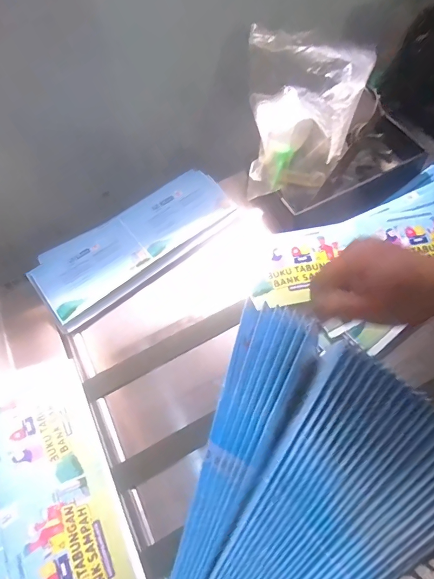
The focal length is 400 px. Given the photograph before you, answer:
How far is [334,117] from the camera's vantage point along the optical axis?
1.918ft

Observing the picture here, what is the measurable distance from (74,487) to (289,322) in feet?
0.980

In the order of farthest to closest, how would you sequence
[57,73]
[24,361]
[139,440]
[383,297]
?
[57,73] > [24,361] > [139,440] > [383,297]

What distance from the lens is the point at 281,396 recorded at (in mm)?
388

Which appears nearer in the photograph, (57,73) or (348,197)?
(348,197)

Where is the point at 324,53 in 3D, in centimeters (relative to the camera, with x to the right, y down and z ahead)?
(15.6, -34.1, 57.9)

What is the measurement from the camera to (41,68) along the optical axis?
722 mm

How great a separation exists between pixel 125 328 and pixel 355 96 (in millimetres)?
466

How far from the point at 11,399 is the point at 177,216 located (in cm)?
33.4

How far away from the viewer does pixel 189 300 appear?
568 mm

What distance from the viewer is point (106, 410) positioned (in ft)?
1.680

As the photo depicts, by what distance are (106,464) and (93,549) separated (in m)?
0.085

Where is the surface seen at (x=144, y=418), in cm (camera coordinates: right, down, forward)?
(-9.1, 16.2, 50.3)

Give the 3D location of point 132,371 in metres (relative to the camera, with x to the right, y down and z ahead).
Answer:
(-0.114, 0.111, 0.540)

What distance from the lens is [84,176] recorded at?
2.702 feet

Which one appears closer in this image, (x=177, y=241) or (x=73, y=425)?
(x=73, y=425)

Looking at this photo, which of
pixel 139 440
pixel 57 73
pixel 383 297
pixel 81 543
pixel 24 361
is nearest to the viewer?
pixel 383 297

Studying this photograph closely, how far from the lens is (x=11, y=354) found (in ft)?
1.839

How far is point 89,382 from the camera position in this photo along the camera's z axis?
0.532m

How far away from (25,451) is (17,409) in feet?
0.172

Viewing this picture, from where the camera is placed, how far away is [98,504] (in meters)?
0.441

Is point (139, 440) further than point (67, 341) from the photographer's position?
No

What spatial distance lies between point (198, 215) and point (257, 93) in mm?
206
